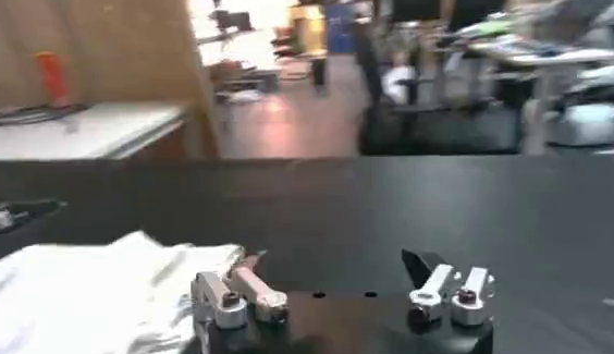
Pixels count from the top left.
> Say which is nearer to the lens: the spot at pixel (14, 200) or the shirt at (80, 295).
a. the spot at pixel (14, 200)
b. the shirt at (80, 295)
b.
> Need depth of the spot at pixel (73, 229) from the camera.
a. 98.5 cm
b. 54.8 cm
b.
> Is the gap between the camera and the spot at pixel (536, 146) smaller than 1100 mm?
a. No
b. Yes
a.
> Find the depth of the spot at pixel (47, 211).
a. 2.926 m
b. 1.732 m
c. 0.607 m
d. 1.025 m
c.
